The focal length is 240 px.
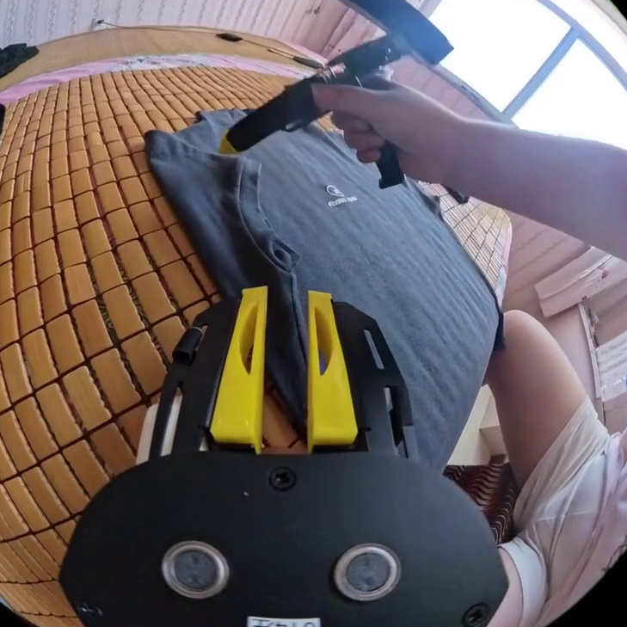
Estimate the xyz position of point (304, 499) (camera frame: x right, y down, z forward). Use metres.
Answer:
(-0.001, 0.042, 0.046)

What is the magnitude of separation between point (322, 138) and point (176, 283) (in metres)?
0.447

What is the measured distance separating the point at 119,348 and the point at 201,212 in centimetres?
15.4

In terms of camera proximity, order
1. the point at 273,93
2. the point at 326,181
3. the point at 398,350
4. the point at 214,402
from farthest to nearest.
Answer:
the point at 273,93 > the point at 326,181 > the point at 398,350 > the point at 214,402

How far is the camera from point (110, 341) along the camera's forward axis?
145 millimetres

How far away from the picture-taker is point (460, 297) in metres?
0.393

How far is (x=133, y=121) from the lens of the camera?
23.3 cm

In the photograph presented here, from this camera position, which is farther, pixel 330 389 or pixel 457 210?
pixel 457 210

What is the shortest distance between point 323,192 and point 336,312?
29.2 cm

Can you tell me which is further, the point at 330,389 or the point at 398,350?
the point at 398,350

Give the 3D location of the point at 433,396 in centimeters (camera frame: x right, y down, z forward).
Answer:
(14.6, 10.3, 27.0)

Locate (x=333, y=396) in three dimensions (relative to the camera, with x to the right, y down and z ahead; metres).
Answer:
(0.006, 0.026, 0.075)

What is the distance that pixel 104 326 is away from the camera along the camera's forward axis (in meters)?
0.146

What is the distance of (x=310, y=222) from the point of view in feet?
0.957

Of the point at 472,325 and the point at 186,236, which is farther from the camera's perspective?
the point at 472,325

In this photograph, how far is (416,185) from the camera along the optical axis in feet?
1.656

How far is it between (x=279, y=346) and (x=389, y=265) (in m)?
0.203

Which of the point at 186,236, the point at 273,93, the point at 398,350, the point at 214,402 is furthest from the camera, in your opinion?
the point at 273,93

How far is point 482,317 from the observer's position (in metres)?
0.406

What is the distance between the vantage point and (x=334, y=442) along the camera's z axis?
0.213ft

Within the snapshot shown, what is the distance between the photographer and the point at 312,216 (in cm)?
29.8

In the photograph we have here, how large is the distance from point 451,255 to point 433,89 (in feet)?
6.767

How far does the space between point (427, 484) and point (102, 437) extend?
194mm
